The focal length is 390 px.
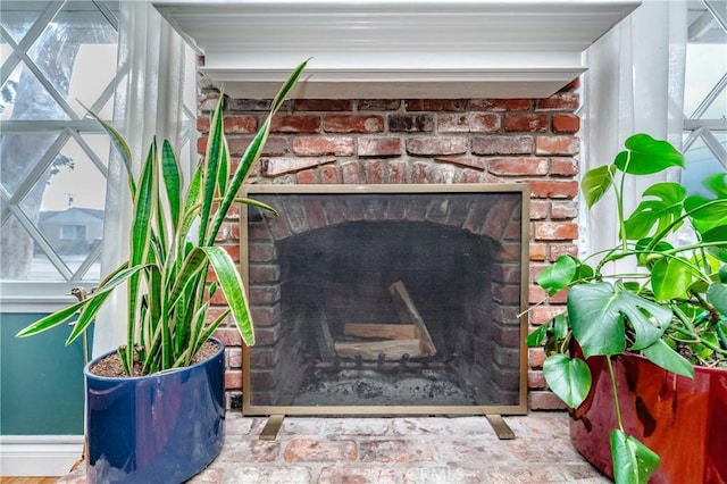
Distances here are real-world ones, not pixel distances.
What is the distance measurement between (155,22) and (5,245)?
1.09 meters

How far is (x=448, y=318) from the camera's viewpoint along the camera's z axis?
1.14 meters

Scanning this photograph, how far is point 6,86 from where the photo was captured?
4.86 feet

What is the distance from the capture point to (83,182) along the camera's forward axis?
1.50 metres

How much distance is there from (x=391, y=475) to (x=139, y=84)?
119cm

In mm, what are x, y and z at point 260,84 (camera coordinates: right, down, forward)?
(-271, -414, 1022)

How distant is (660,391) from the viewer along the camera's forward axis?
2.39 ft

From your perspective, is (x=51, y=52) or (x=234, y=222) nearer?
(x=234, y=222)

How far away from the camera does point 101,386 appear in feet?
2.47

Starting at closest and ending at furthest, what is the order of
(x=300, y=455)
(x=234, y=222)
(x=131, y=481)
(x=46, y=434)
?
(x=131, y=481)
(x=300, y=455)
(x=234, y=222)
(x=46, y=434)

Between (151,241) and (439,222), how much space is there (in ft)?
2.42

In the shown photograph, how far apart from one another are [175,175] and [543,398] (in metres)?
1.18

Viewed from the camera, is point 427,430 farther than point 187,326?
Yes

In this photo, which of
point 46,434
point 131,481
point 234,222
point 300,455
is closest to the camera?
point 131,481

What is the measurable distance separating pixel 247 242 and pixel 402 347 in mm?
551

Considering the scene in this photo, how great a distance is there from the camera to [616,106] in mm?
1074

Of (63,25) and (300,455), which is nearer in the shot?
(300,455)

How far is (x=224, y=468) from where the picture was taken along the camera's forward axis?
89 centimetres

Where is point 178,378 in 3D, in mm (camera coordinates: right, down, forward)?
(-379, 281, 798)

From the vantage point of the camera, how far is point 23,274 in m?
1.48

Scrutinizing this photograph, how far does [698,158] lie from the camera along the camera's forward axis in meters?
1.35

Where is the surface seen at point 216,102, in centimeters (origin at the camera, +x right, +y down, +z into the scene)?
(-43, -41, 113)

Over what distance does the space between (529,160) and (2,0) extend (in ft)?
6.55
